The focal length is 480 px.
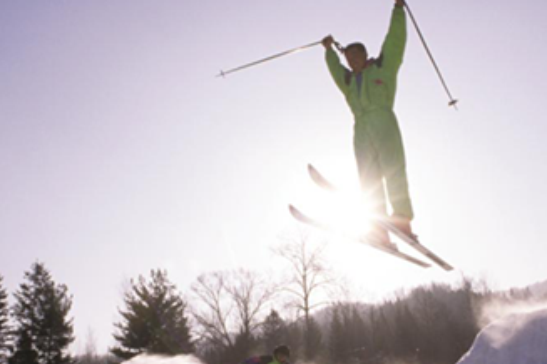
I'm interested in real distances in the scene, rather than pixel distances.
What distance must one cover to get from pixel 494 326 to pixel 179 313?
29742 mm

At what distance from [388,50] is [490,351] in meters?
4.74

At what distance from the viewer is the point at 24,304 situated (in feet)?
127

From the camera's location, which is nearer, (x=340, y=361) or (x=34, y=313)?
(x=34, y=313)

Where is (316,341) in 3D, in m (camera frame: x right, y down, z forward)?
(4.27, 15.72, 45.56)

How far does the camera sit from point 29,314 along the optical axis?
38.4 m

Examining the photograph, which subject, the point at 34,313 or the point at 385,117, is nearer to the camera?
the point at 385,117

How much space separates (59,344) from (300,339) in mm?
23415

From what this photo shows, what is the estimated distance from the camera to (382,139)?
6.19 meters

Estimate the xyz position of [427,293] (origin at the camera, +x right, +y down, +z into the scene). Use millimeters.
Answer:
(23991, 17537, 73371)

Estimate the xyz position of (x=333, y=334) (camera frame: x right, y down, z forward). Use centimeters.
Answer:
(709, 1810, 5480)

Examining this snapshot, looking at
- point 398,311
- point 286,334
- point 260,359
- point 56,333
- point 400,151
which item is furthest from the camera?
point 398,311

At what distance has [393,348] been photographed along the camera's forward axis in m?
54.7

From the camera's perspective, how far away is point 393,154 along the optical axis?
6.12m

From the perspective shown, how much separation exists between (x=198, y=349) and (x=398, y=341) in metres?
28.3

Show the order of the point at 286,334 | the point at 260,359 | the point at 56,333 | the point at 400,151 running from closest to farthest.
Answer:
the point at 400,151 → the point at 260,359 → the point at 56,333 → the point at 286,334

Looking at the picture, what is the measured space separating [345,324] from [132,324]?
2913cm

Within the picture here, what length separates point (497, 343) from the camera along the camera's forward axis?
7.28 meters

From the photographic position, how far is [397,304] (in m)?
63.8

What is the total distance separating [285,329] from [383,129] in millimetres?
45335

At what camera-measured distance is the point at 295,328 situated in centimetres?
4997

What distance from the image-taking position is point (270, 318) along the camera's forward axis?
44277 mm
